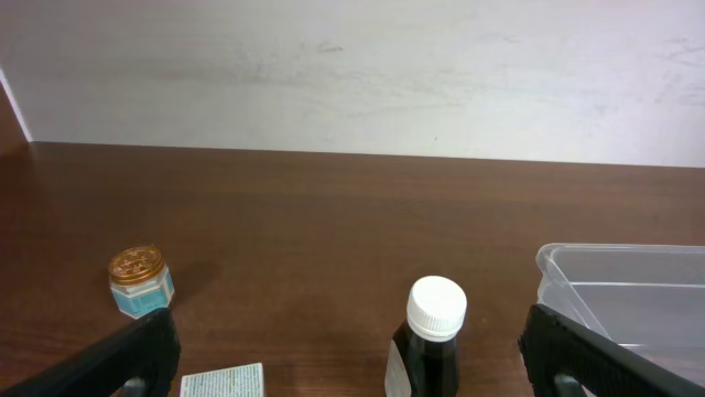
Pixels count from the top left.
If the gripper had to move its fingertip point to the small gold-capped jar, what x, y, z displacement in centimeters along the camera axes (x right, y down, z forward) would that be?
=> (-16.7, 2.8, 18.4)
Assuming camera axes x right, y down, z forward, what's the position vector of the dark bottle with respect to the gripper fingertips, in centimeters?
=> (3.8, 5.5, 9.7)
